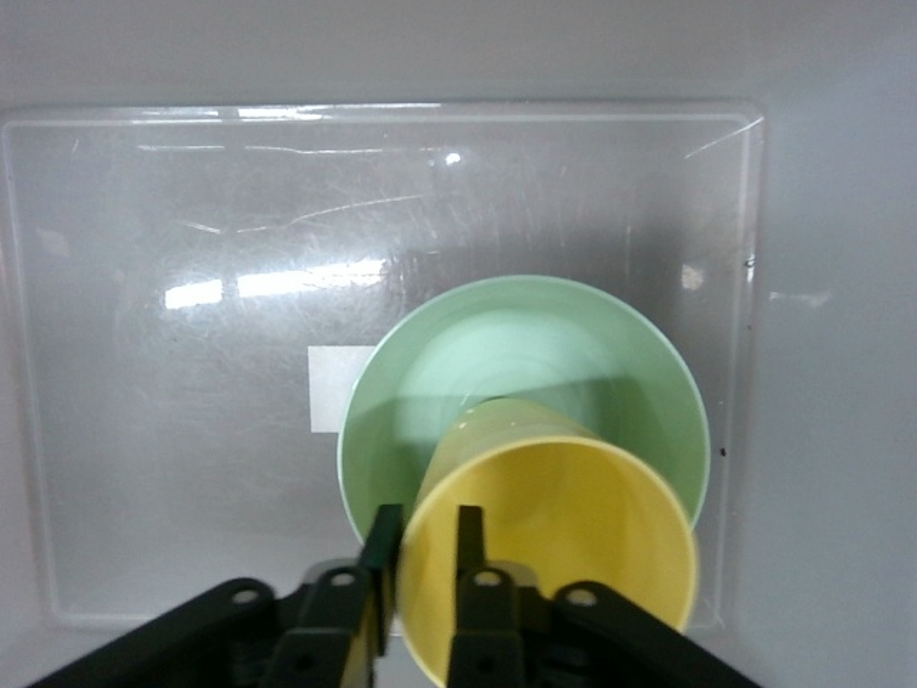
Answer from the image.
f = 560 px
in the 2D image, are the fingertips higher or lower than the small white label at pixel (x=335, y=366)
Lower
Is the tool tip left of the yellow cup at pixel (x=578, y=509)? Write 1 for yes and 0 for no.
1
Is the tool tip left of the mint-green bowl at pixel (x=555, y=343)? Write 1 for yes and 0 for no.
1
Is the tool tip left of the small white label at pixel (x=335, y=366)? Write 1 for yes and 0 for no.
0
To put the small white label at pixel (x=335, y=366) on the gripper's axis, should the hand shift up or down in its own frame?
Up
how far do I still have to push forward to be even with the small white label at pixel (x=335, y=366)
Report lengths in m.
Approx. 0.064 m
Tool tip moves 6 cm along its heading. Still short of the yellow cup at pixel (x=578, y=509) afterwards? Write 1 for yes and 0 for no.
0
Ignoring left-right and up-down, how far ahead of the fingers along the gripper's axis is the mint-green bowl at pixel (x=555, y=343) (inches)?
Approx. 2.4 in
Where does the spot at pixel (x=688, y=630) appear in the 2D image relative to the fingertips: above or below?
Below
